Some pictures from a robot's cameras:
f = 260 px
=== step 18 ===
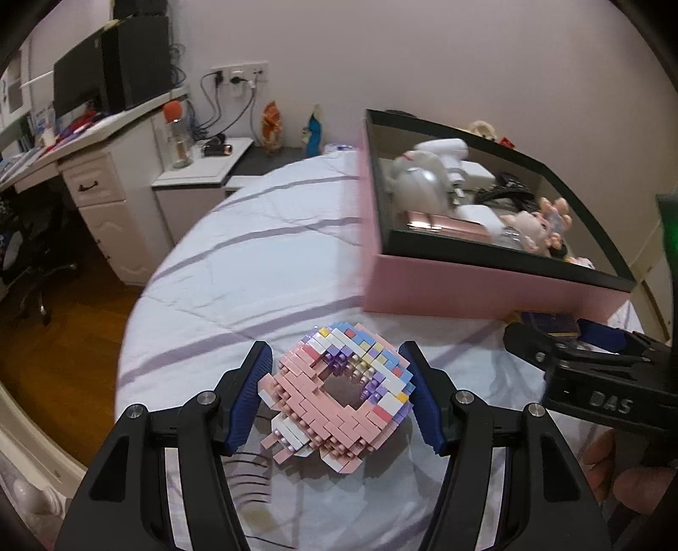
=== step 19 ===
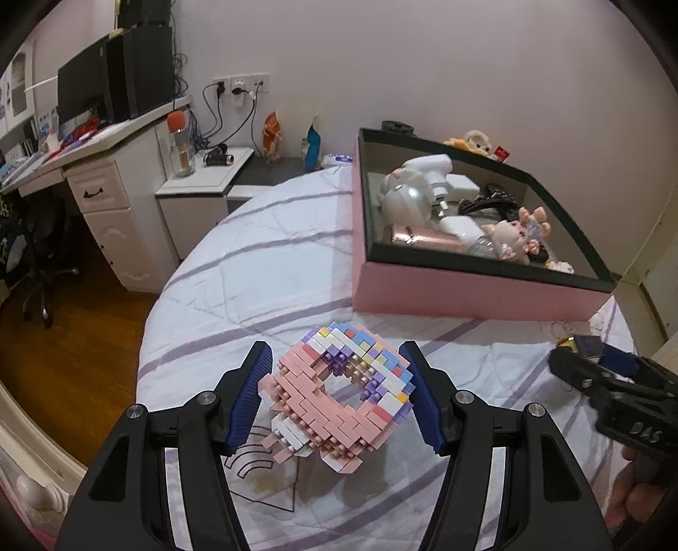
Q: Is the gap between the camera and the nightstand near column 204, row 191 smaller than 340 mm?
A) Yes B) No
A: B
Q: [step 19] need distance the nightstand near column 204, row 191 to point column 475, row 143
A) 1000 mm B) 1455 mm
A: A
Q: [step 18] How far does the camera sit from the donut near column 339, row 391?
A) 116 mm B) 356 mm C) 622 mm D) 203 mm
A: A
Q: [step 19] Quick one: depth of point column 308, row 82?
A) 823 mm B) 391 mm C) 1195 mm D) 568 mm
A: A
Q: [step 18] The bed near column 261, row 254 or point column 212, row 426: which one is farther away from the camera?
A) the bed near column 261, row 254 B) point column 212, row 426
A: A
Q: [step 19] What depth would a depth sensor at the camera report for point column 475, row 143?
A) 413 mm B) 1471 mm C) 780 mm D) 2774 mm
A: C
